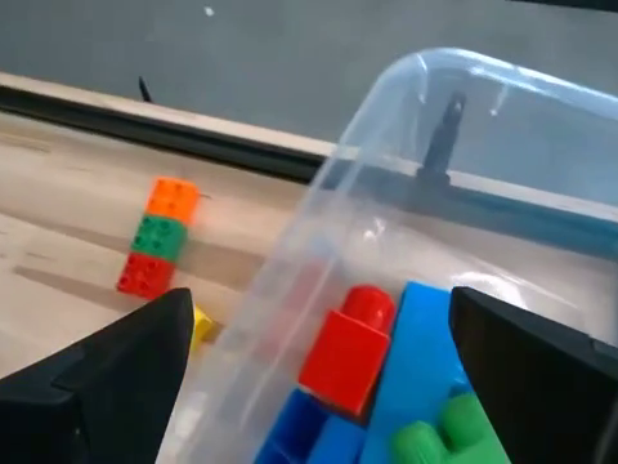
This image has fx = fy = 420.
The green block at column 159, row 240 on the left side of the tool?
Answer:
Yes.
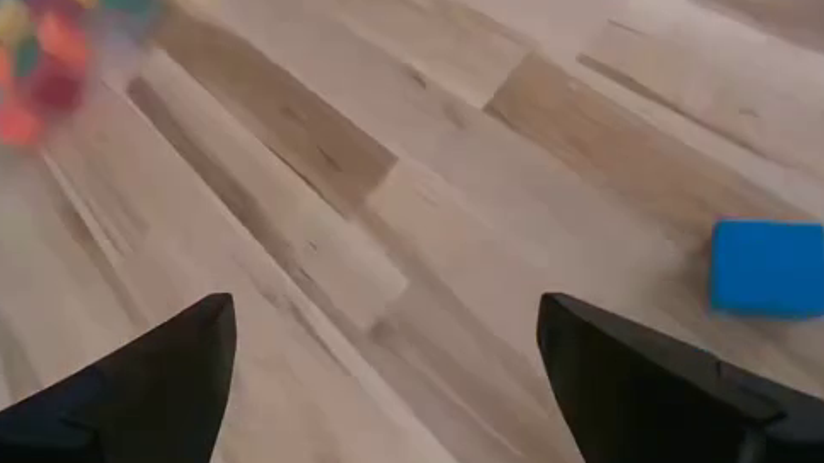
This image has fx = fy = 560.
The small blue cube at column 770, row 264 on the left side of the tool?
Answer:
No.
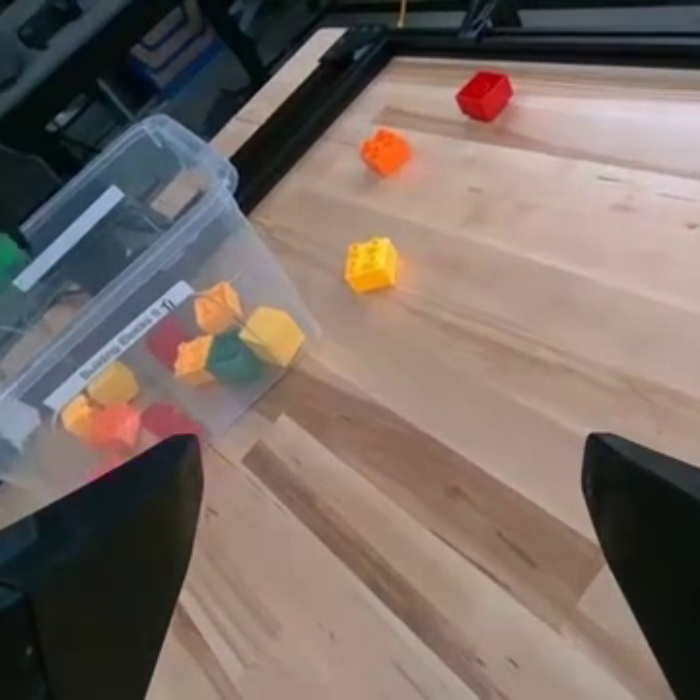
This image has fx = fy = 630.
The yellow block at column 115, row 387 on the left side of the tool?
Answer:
Yes.
